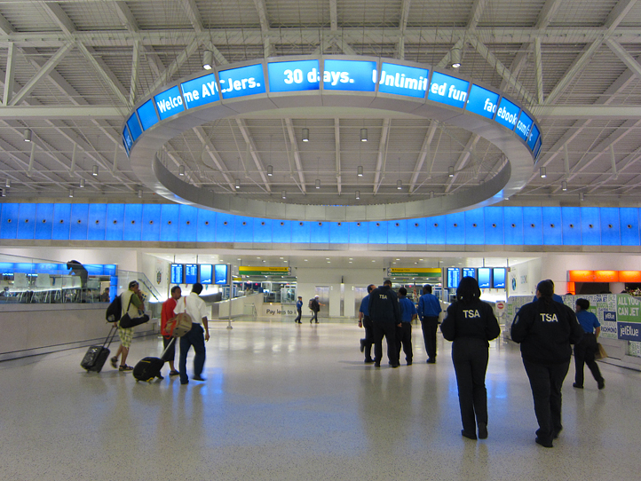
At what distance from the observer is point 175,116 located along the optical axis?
7.66 metres

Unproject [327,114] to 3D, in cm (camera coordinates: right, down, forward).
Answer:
(16, -309, 1119)

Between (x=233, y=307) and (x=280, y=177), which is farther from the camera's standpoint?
(x=233, y=307)

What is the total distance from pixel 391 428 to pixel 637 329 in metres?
7.69

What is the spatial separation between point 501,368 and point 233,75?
750 centimetres

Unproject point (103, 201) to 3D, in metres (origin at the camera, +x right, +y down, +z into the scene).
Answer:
(-14.02, -2.55, 29.36)

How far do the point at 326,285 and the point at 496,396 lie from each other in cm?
2849

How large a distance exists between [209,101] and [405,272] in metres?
28.9

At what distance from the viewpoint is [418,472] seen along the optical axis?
345cm

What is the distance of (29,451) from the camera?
3848 millimetres

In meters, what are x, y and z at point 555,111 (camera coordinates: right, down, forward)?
(5.42, -2.98, 10.49)

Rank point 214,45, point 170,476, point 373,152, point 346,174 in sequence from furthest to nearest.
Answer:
point 346,174 > point 373,152 > point 214,45 > point 170,476

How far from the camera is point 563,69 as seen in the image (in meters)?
13.3

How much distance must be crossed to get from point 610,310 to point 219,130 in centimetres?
1504

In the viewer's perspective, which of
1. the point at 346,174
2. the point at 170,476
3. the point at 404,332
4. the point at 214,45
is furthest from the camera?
the point at 346,174

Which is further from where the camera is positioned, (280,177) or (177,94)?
(280,177)

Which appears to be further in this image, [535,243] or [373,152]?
[535,243]

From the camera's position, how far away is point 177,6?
10.4 meters

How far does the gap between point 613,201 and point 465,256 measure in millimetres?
9989

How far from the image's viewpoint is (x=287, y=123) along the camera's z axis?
16984mm

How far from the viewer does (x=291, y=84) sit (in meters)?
6.81

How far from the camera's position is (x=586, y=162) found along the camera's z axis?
867 inches

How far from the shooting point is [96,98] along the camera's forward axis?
15.7 meters
